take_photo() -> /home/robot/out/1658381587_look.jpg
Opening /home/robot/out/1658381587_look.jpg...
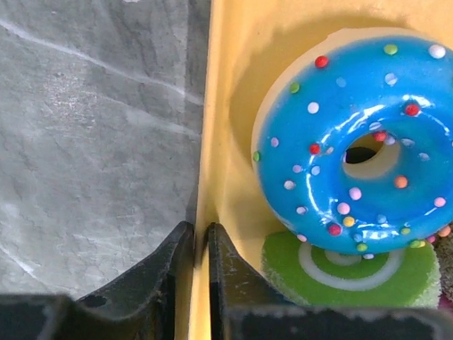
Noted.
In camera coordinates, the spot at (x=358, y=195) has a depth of 11 cm.
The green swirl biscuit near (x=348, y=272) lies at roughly 12 cm from the camera.
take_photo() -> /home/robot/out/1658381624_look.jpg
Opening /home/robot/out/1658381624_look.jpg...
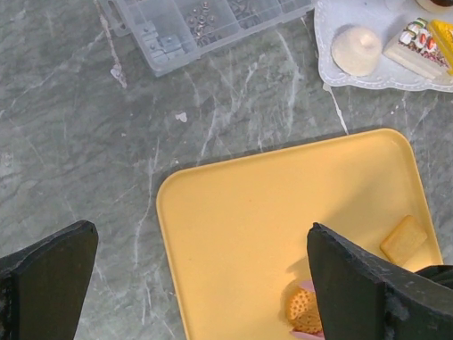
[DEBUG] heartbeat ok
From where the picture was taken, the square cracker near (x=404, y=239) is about 45 cm away.
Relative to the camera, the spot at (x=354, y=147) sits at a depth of 45 cm.
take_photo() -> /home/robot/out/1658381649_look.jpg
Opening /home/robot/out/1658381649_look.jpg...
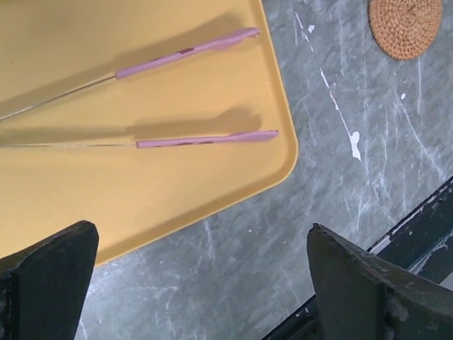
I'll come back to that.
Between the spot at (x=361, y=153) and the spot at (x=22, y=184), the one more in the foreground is the spot at (x=22, y=184).
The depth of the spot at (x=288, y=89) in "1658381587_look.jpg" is 10 cm.
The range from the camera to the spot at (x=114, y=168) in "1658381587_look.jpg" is 14 cm.
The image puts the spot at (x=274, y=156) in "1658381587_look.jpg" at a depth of 11 cm.
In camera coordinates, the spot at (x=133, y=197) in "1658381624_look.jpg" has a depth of 39 cm.
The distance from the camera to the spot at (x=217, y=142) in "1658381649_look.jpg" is 33 cm.
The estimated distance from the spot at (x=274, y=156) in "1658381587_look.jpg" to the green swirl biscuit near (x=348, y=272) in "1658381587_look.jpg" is 5 cm.
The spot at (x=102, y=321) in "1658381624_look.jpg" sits 36 cm from the camera.
